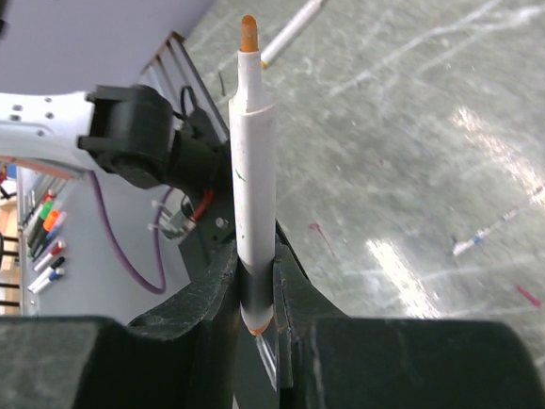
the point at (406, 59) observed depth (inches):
13.0
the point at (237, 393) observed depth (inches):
13.5
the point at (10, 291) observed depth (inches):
68.2
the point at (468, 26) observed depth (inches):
11.9
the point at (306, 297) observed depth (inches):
3.6
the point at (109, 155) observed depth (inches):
13.0
